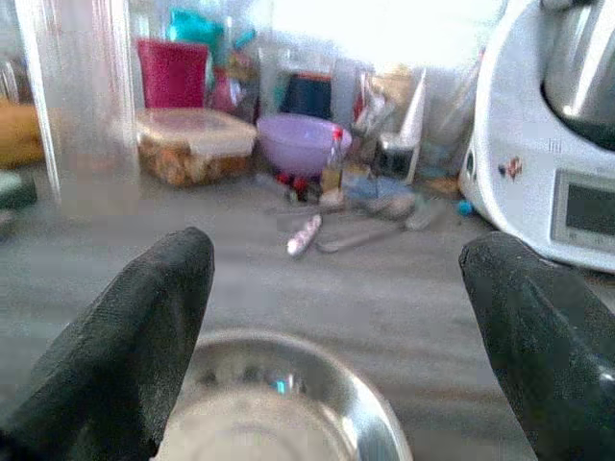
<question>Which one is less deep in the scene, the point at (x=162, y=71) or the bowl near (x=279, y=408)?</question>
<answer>the bowl near (x=279, y=408)</answer>
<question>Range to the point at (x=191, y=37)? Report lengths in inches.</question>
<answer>about 23.4 inches</answer>
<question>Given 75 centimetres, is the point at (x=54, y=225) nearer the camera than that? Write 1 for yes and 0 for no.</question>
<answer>1</answer>
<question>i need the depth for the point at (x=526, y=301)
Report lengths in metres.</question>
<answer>about 0.071 metres</answer>
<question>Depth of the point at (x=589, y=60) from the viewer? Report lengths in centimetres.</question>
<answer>about 41.8 centimetres</answer>
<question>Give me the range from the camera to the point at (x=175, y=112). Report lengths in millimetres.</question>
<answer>about 495 millimetres</answer>
